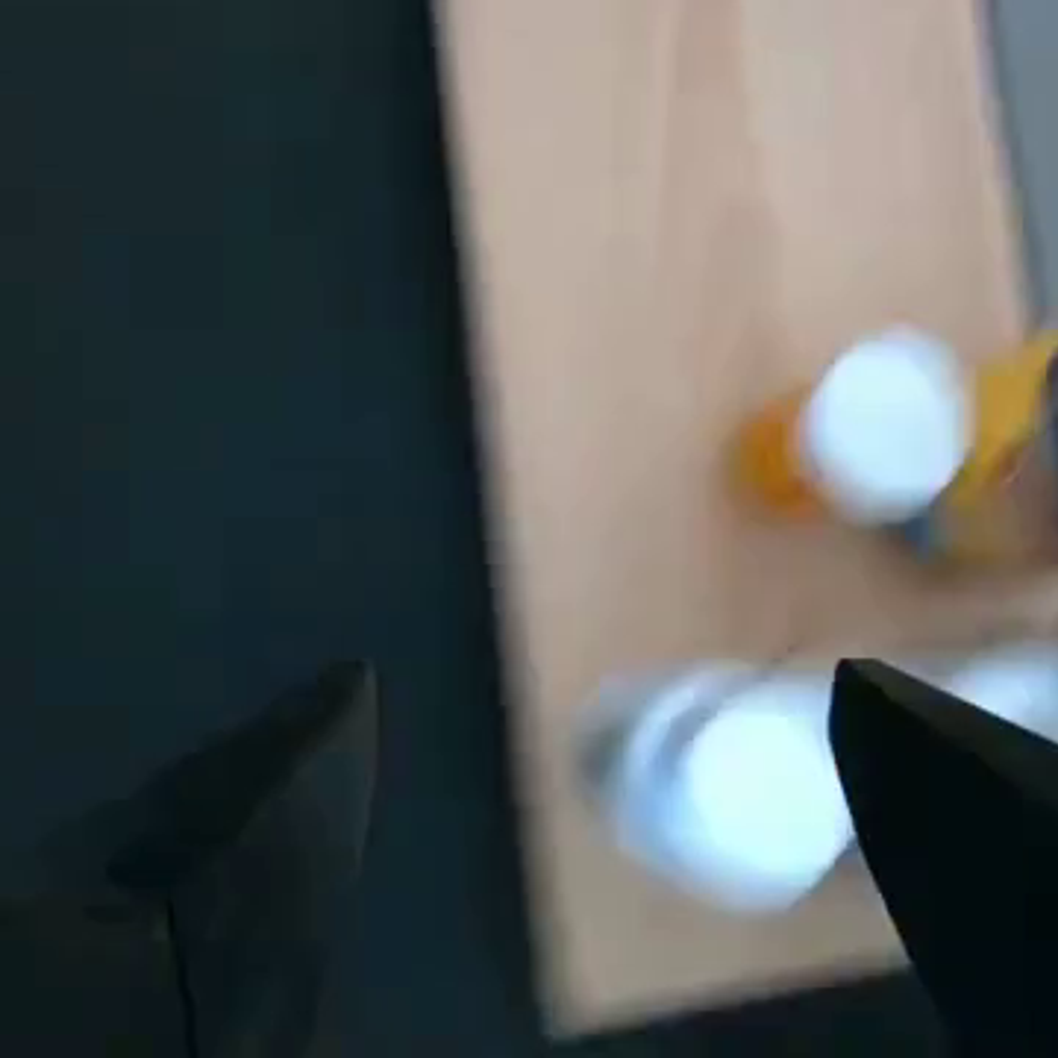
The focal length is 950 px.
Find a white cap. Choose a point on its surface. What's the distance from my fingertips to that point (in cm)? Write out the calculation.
Where the fingertips would meet: at (602, 696), depth: about 10.9 cm
White cap: at (889, 409), depth: about 25.7 cm
Ahead = object depth - fingertip depth = 25.7 - 10.9 = 14.8 cm
Right of the fingertips: about 9.2 cm
Down from the fingertips: about -5.2 cm
Straight-line distance = sqrt(ahead^2 + right^2 + down^2) = sqrt(14.8^2 + 9.2^2 + (-5.2)^2) = 18.2 cm
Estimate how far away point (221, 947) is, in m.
0.07
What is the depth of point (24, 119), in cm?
33.1
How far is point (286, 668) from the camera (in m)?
0.33
